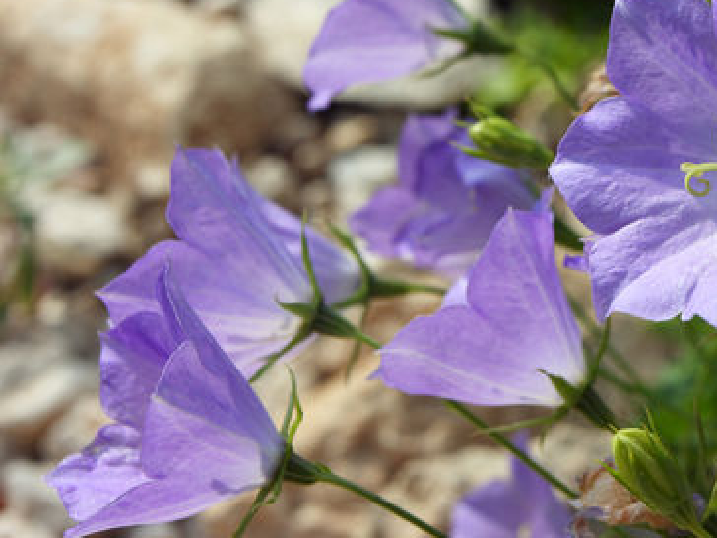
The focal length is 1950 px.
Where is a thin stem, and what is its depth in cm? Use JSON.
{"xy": [513, 448], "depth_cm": 25.4}
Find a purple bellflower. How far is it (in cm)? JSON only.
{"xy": [692, 150], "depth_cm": 23.3}
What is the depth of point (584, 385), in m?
0.244
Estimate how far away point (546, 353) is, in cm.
24.1
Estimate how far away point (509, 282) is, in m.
0.236
